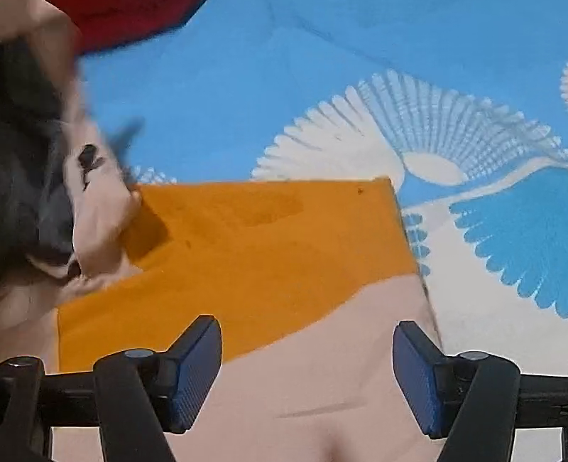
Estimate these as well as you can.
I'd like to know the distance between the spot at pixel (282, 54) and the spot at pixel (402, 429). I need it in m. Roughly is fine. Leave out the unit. 0.45
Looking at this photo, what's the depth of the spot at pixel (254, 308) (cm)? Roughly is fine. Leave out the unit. 32
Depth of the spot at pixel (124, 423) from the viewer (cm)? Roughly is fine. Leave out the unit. 7
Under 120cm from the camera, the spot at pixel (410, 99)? yep
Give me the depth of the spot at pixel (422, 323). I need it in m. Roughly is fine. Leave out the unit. 0.28
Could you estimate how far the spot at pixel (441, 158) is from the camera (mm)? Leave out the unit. 410
